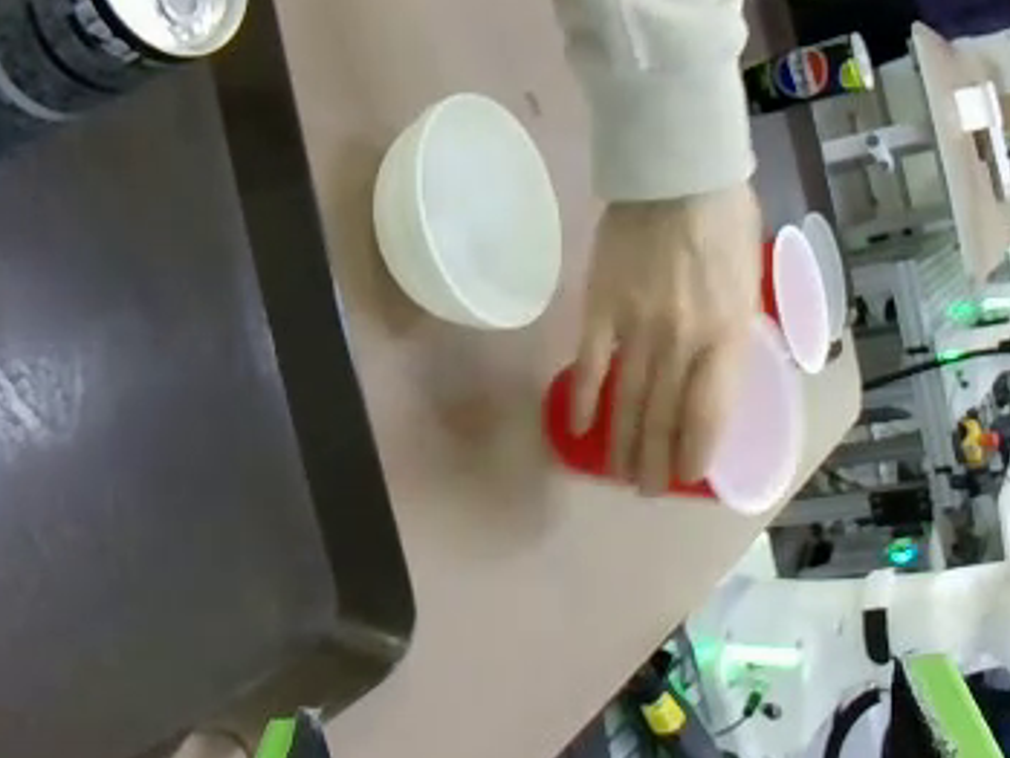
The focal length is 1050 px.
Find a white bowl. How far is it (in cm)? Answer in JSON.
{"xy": [464, 203], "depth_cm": 47.5}
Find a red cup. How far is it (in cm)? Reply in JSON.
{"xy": [791, 273], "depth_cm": 66.2}
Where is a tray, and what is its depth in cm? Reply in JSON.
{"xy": [15, 504], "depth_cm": 29.9}
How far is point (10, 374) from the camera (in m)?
0.305
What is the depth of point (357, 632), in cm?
41.5
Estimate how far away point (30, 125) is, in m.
0.277
